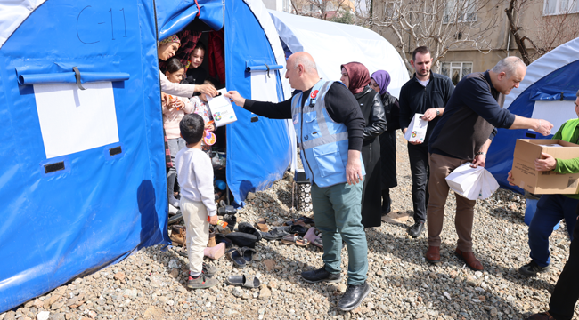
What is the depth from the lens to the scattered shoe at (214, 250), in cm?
345.5
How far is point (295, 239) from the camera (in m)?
3.807
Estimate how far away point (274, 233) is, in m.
3.898
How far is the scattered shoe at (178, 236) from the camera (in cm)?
359.9
